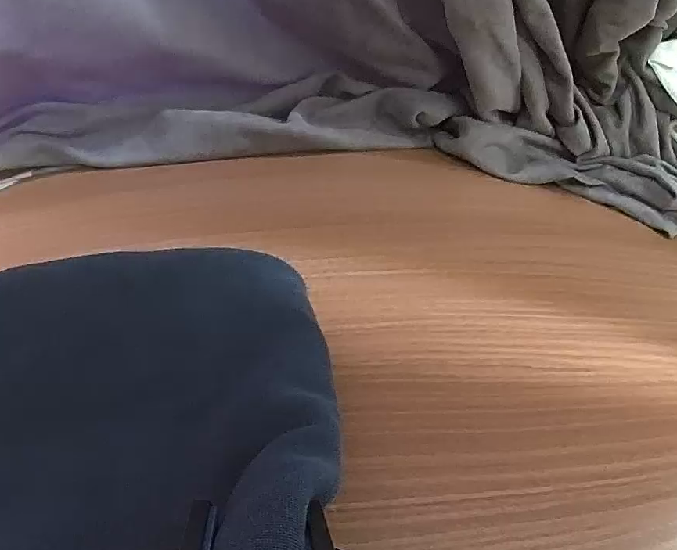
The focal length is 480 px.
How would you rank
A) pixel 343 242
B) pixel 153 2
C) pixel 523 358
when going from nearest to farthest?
pixel 523 358
pixel 343 242
pixel 153 2

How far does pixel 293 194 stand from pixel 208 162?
0.100 metres

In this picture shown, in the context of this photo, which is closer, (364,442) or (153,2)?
(364,442)

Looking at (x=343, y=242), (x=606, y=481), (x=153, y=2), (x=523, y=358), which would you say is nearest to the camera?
(x=606, y=481)

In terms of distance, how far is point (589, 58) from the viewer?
0.341m

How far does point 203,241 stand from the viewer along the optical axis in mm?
293

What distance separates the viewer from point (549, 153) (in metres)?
0.395

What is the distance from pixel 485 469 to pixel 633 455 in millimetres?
75

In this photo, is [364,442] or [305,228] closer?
[364,442]

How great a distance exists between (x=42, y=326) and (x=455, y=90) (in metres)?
0.394

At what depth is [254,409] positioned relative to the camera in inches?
5.51

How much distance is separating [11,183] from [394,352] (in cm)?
40.6

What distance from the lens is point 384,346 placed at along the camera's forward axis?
21.9 centimetres

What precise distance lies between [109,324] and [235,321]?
43 mm

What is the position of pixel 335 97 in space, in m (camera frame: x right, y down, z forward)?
(0.002, -0.166, 0.432)

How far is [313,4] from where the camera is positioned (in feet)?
1.168

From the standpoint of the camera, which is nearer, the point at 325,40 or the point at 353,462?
the point at 353,462

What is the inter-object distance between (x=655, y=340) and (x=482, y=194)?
173 millimetres

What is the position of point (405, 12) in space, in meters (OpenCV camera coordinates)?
(0.061, -0.215, 0.350)

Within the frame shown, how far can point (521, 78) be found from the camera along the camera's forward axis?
355 mm

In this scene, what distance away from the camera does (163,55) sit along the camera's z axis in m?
0.361

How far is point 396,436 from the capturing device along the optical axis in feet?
0.583

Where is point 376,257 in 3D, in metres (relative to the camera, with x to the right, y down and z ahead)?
(0.022, -0.010, 0.281)
